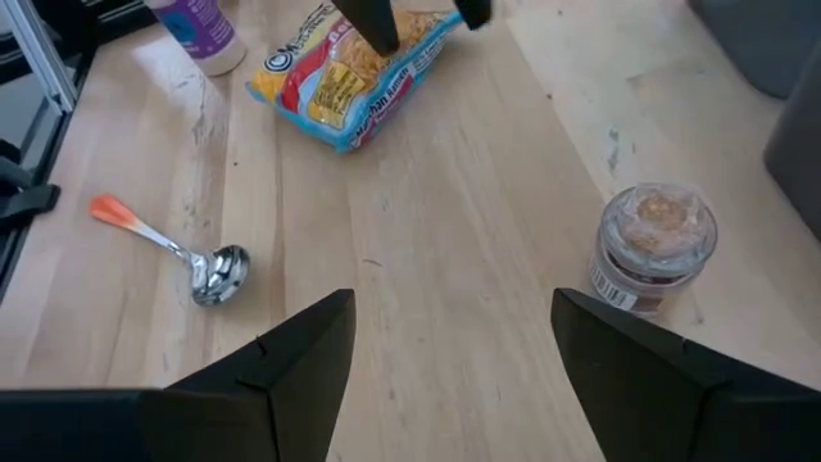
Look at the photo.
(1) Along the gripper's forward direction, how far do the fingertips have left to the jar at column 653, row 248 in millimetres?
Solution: About 40 mm.
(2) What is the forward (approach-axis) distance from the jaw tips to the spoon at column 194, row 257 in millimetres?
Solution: About 155 mm.
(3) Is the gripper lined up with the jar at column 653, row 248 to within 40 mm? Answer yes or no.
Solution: No.
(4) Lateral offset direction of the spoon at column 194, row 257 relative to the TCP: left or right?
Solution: Left.
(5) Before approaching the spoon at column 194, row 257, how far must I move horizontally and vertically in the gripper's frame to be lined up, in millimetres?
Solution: 156 mm to the left; 55 mm down.
